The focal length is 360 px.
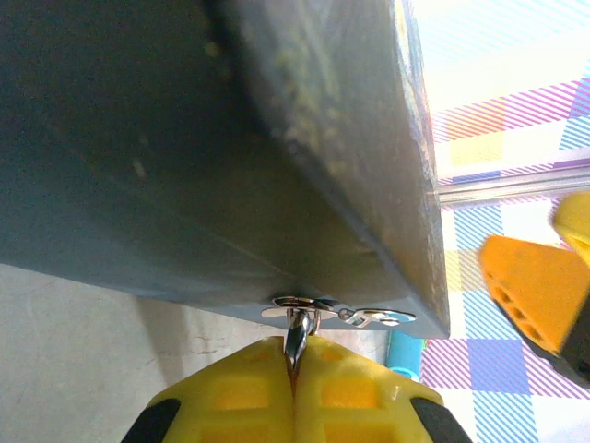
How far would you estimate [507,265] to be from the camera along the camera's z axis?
0.197m

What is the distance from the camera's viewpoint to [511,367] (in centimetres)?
62.3

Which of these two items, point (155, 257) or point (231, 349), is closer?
point (155, 257)

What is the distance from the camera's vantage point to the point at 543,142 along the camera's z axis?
0.621m

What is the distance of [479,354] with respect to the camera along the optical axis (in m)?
0.650

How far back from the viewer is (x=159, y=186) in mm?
43

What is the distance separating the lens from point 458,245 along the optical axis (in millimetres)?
744

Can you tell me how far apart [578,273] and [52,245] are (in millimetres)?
238

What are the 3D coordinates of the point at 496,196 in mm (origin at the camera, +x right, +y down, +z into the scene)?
(420, -54, 730)

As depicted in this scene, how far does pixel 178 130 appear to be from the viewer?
1.36 inches

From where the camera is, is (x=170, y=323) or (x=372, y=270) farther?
(x=170, y=323)

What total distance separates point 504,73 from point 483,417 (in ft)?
1.809

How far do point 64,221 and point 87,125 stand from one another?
2.4cm

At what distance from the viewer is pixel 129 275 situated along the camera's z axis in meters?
0.077

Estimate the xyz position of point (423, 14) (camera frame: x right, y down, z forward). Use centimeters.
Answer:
(15.7, -24.4, 42.0)

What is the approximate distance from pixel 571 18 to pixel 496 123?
0.183m

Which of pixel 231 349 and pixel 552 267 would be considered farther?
pixel 552 267

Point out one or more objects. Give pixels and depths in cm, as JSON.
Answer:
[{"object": "key", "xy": [295, 332], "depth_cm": 8.5}, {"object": "tin", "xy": [277, 185], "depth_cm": 4.1}]
